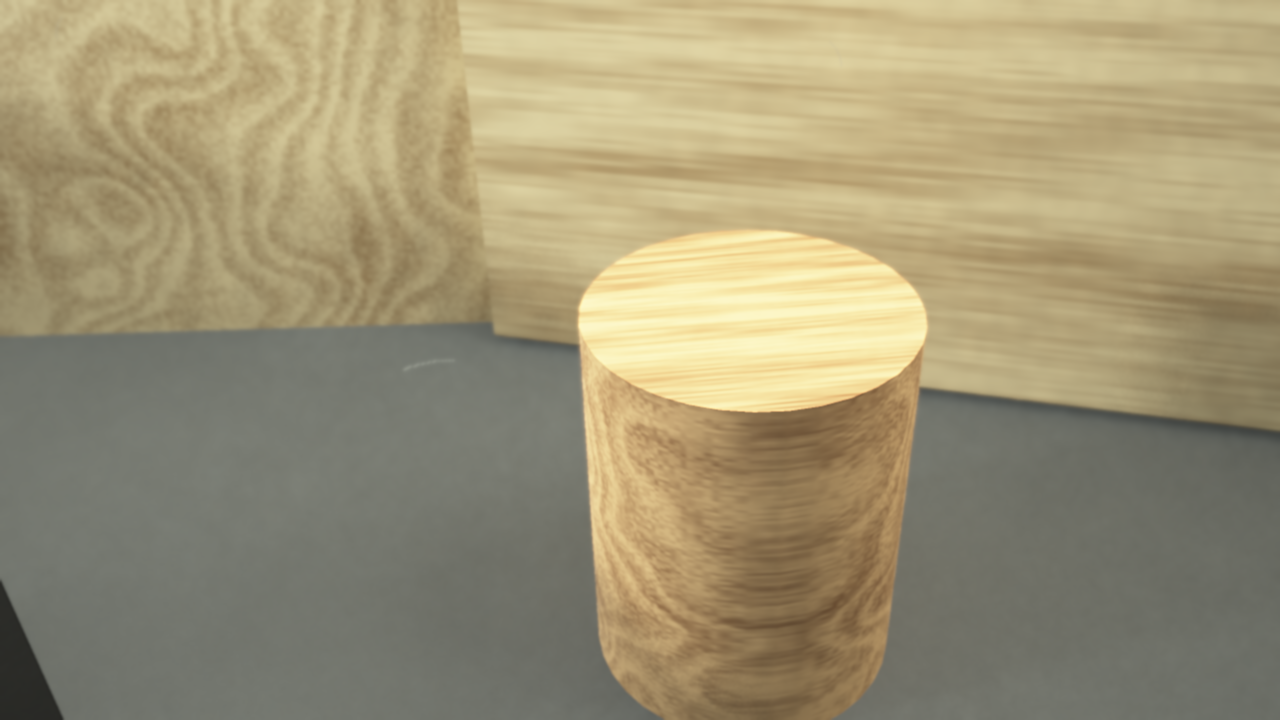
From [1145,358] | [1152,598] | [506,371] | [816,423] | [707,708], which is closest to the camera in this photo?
[816,423]

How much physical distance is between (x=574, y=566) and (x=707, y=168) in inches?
3.71

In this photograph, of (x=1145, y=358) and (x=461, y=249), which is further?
(x=461, y=249)

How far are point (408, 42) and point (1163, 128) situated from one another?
0.167 metres

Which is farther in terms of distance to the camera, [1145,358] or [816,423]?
[1145,358]

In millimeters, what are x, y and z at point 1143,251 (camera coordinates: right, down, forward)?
(108, -23, 250)

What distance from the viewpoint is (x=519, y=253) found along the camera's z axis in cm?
29.2

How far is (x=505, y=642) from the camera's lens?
22.2cm

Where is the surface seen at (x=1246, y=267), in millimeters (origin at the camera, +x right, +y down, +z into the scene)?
(128, -19, 246)

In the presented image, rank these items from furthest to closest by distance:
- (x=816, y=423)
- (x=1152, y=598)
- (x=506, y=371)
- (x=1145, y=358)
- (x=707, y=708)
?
1. (x=506, y=371)
2. (x=1145, y=358)
3. (x=1152, y=598)
4. (x=707, y=708)
5. (x=816, y=423)

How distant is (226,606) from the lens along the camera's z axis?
0.760 ft

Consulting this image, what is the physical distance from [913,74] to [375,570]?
0.494 feet

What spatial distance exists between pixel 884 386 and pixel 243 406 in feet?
0.587

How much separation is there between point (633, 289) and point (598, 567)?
50mm

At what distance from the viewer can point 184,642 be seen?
0.224m

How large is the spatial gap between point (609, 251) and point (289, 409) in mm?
87

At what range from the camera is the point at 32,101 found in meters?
0.282

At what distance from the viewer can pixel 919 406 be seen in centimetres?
28.1

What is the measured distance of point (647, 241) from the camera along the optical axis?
11.04 inches

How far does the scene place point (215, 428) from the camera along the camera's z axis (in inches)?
11.07

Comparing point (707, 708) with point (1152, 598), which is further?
point (1152, 598)

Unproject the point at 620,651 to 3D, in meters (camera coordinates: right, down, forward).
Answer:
(-0.003, 0.052, 0.207)

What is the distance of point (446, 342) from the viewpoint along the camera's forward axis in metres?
0.310
